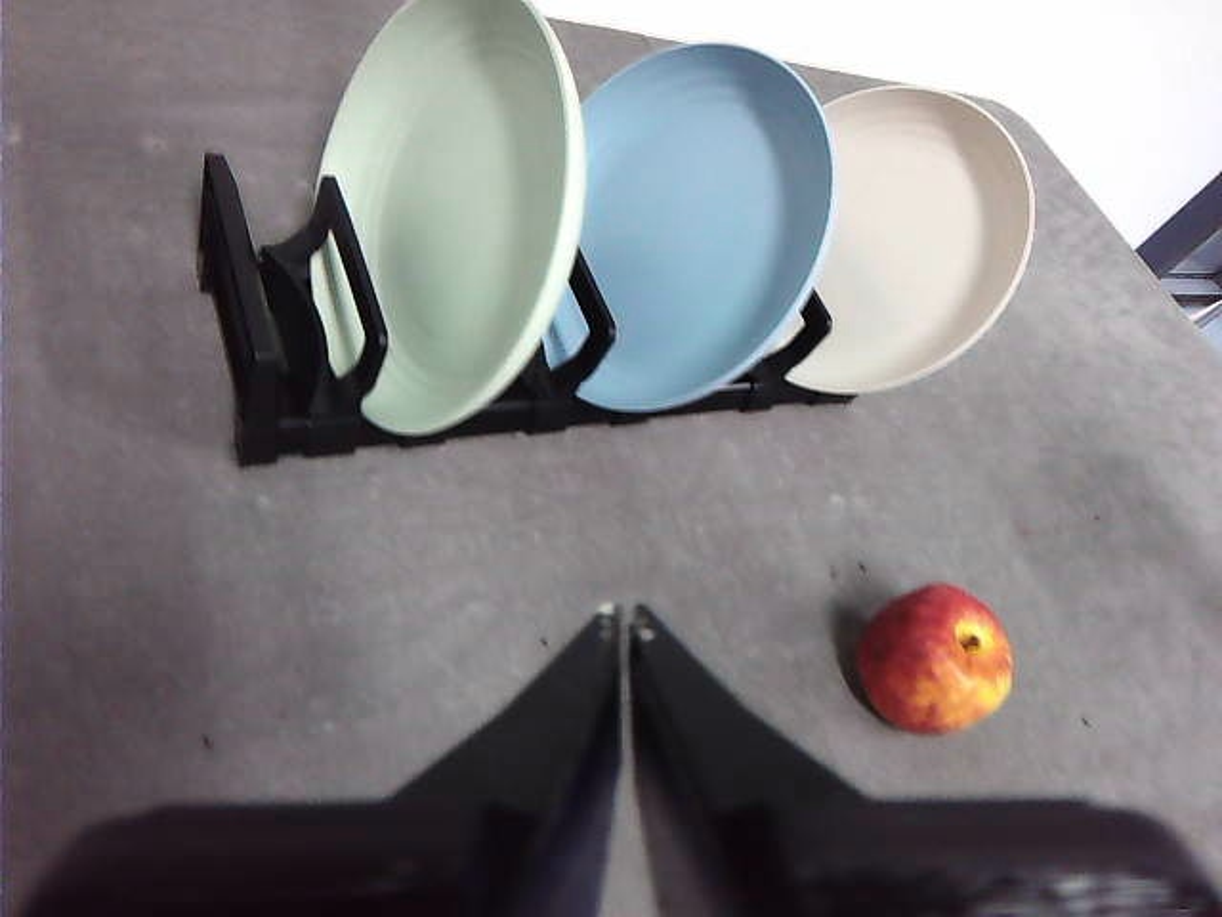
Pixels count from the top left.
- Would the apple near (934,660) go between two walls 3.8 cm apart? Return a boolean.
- False
